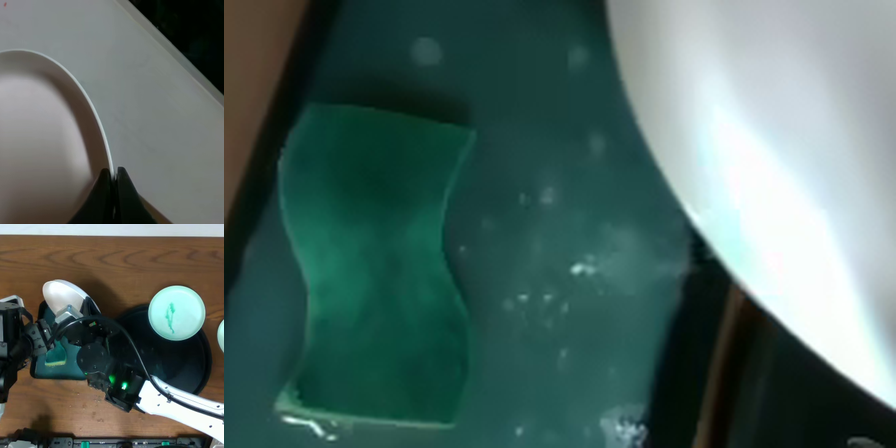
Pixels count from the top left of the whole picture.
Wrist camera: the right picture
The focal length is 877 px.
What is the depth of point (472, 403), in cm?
34.3
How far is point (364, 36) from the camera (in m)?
0.353
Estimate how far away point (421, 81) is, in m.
0.356
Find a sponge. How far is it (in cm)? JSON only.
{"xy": [375, 264], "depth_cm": 32.2}
